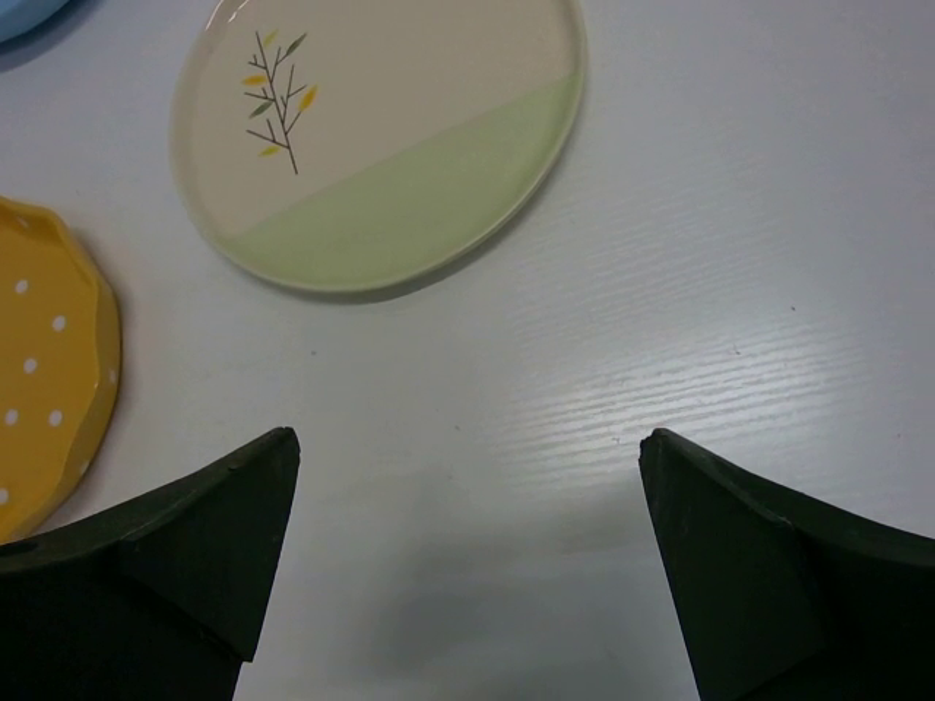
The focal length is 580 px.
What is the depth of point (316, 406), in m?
0.26
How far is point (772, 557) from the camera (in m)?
0.09
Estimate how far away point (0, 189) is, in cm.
32.8
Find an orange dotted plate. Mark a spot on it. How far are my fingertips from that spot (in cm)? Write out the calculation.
Where the fingertips would meet: at (467, 441), depth ≈ 14.9 cm
Orange dotted plate: at (46, 367), depth ≈ 28.5 cm
Ahead = object depth - fingertip depth = 28.5 - 14.9 = 13.6 cm
Right of the fingertips ≈ -21.4 cm
Down from the fingertips ≈ -1.7 cm
Distance = √(ahead² + right² + down²) = √(13.6² + (-21.4)² + (-1.7)²) = 25.4 cm
